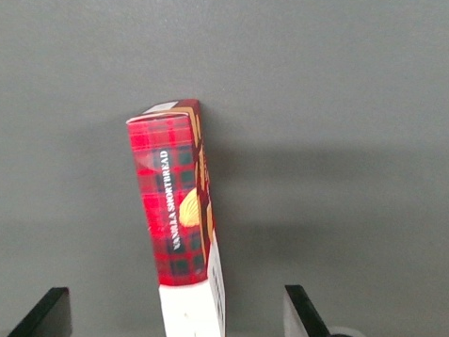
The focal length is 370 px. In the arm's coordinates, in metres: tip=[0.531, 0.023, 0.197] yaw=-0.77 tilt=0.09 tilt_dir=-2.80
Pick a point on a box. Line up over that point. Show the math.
Box: at (177, 242)
Spot straight below the gripper: (186, 221)
Offset right in the picture ≈ -0.007 m
Offset up in the picture ≈ -0.015 m
Picture right, in the arm's axes = (cos(yaw), sin(yaw)) = (cos(-0.77), sin(-0.77)) = (0.718, -0.696)
Picture up, in the arm's axes = (-sin(yaw), cos(yaw)) = (0.696, 0.718)
Move = offset right × picture right + offset up × picture up = -0.007 × (0.718, -0.696) + (-0.015) × (0.696, 0.718) = (-0.015, -0.006) m
New position = tip + move = (0.531, 0.023) + (-0.015, -0.006) = (0.516, 0.017) m
Distance to move = √((-0.015)² + (-0.006)²) = 0.016 m
Already lined up (within 0.02 m)? 0.016 < 0.02, so yes
